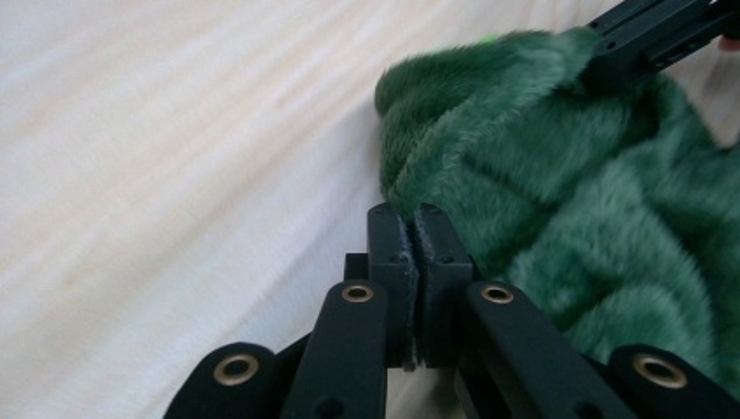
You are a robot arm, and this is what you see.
How far off is the spot at 709,103 from whoever took this picture? In centimetres, please. Tell me briefly.
=> The range from the camera to the spot at 709,103 is 18.4 centimetres.
How far off is the spot at 107,269 from whoever took this picture? In centimetres, please. Tell me briefly.
=> The range from the camera to the spot at 107,269 is 12.6 centimetres.
How far off is the spot at 402,213 from whoever took this picture? In centimetres, please. Tell me briefly.
=> The range from the camera to the spot at 402,213 is 10.1 centimetres.
How far off is the spot at 636,119 from whoever took this picture? In centimetres, please. Tell me briefly.
=> The range from the camera to the spot at 636,119 is 14.1 centimetres.
How far off is the spot at 110,163 from whoever took this picture? In centimetres, please. Tell me briefly.
=> The range from the camera to the spot at 110,163 is 14.7 centimetres.
How far off is the spot at 273,212 from whoever took this picture? In centimetres, please. Tell me briefly.
=> The range from the camera to the spot at 273,212 is 14.1 centimetres.
